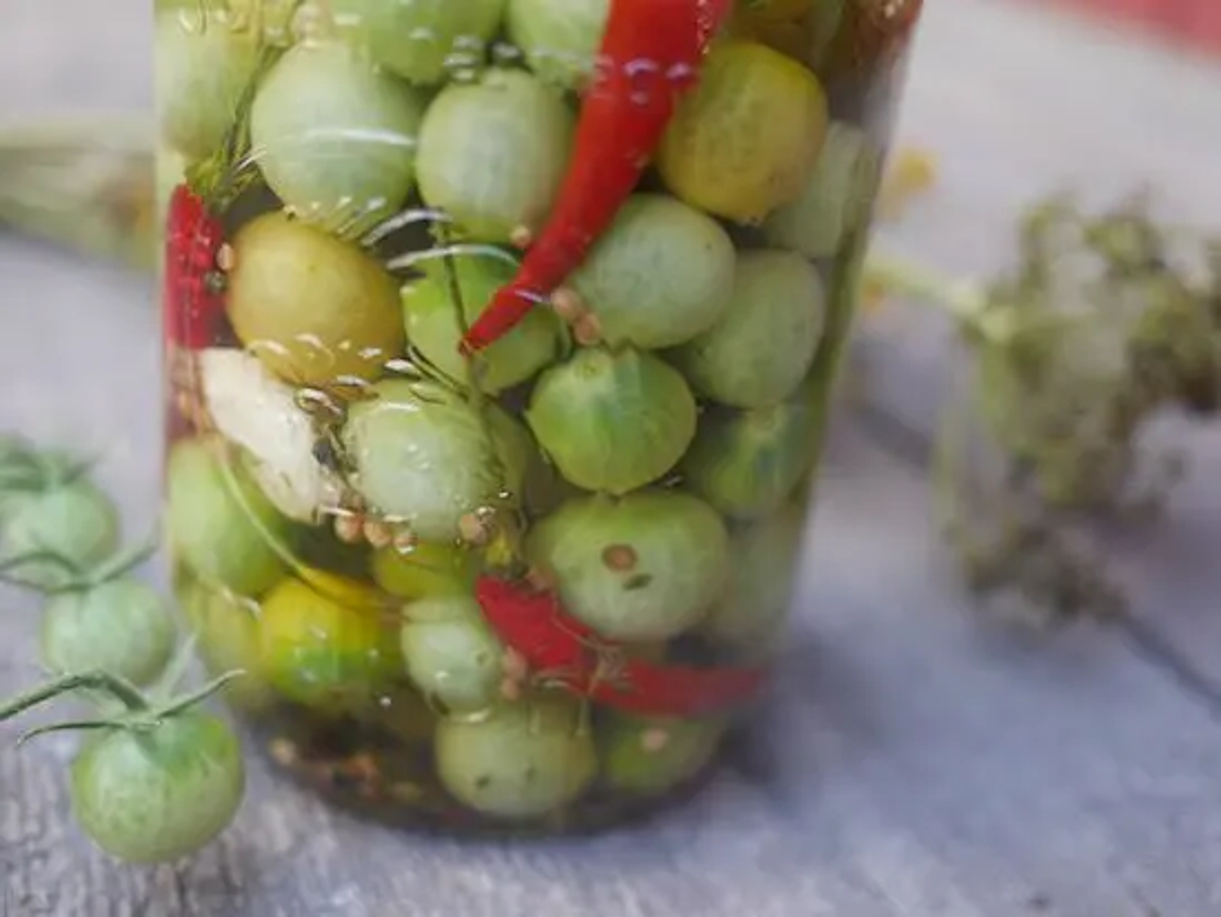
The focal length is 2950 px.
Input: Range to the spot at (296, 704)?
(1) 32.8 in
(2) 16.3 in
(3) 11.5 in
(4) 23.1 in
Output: 2
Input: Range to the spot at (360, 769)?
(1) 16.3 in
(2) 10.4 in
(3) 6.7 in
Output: 1
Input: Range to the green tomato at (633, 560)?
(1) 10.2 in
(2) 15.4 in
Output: 2
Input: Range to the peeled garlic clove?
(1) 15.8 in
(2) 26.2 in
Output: 1
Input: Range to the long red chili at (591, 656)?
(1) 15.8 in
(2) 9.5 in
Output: 1
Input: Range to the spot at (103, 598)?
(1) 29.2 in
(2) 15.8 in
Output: 2
